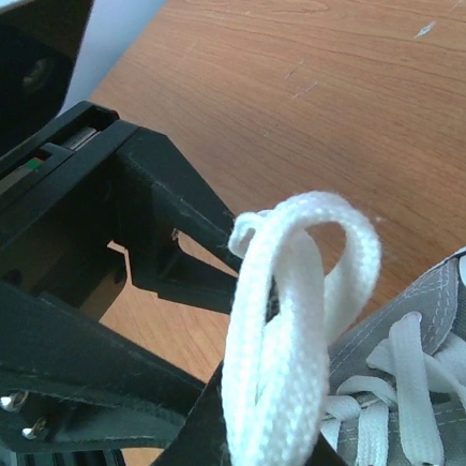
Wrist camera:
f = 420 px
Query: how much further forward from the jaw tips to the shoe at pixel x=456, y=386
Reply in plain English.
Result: The shoe at pixel x=456, y=386: 0.7 inches.
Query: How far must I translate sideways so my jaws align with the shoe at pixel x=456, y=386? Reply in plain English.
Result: From here, 2.3 inches right.
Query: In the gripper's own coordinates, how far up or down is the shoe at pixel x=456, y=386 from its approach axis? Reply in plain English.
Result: You need 0.8 inches down.
